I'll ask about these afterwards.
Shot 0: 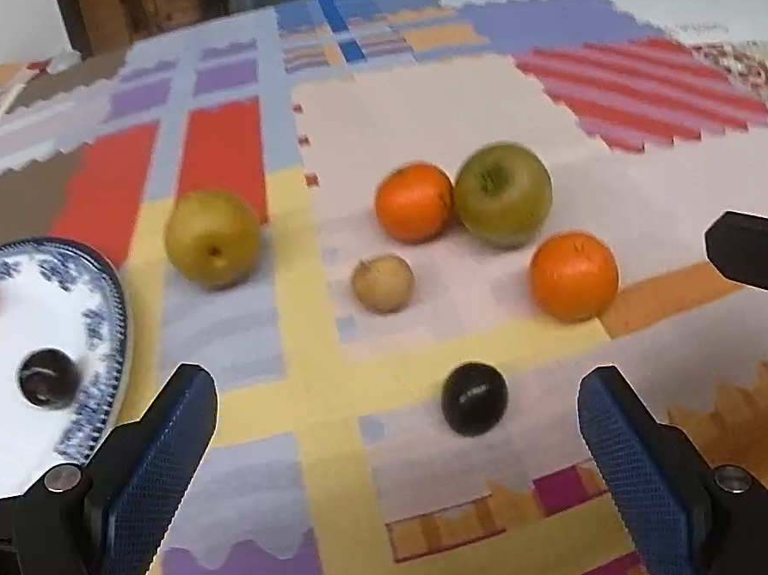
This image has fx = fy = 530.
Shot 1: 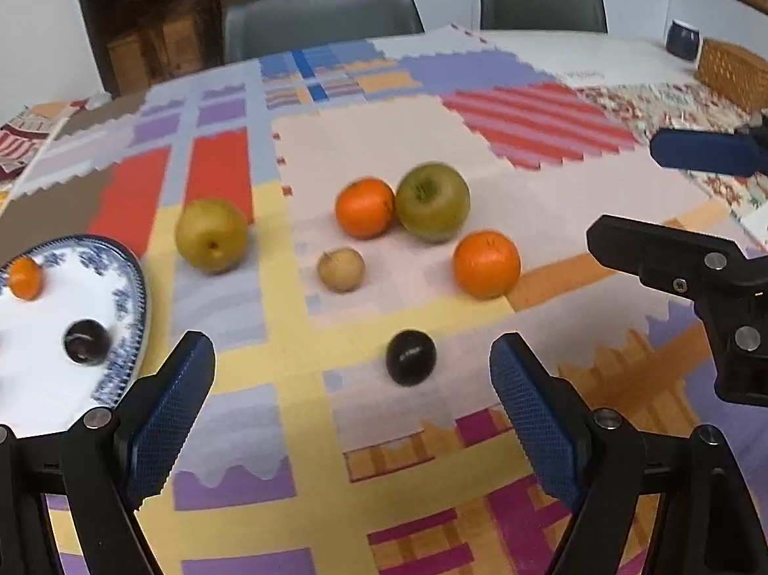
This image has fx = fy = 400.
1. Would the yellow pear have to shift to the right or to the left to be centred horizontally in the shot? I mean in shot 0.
right
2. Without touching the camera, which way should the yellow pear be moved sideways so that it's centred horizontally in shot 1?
right
